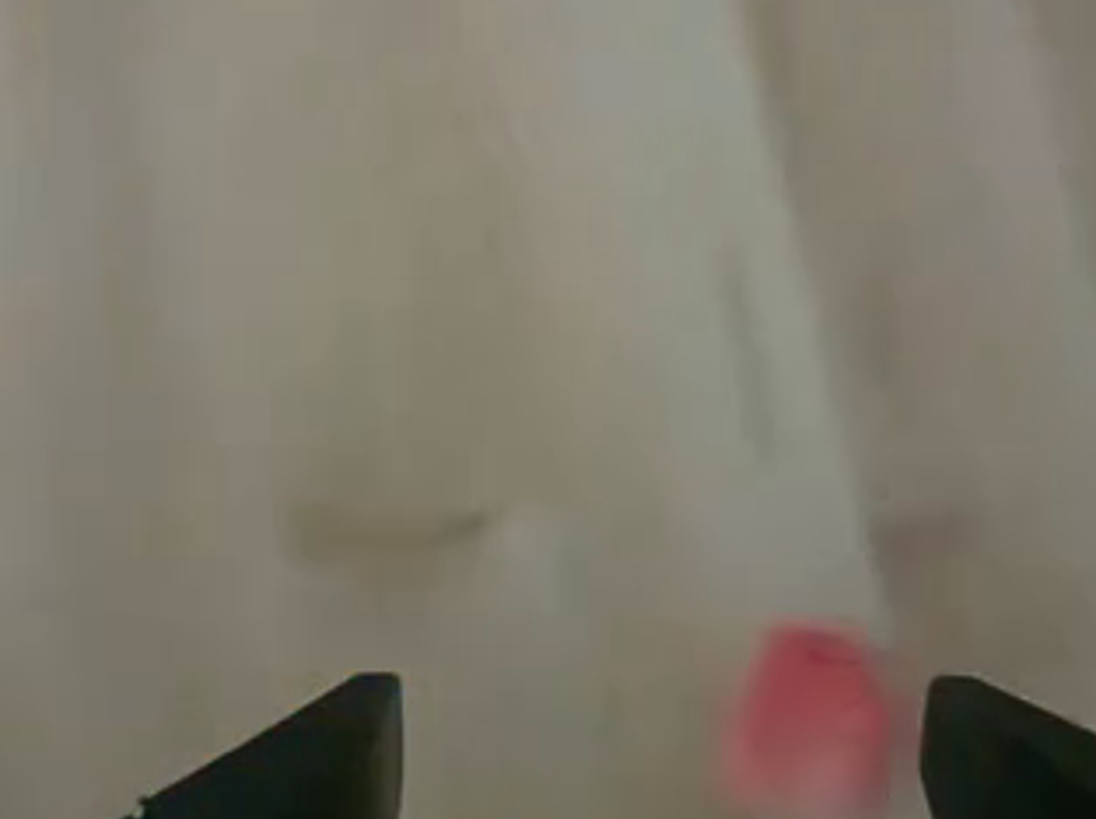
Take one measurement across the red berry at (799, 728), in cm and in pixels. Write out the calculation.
Physical span ≈ 3.3 cm
Endpoints: (722, 719), (895, 740)
Apparent span = √((895 − 722)² + (740 − 719)²) = 174 px
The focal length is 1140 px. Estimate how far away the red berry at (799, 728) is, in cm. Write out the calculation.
Depth = focal length × physical span / apparent span = 1140 × 3.3 / 174 = 21.6 cm
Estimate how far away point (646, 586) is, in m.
0.226
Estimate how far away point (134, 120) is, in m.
0.256
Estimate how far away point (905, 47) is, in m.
0.243
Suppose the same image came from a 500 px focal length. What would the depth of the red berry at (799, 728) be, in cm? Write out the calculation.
Depth = focal length × physical span / apparent span = 500 × 3.3 / 174 = 9.5 cm
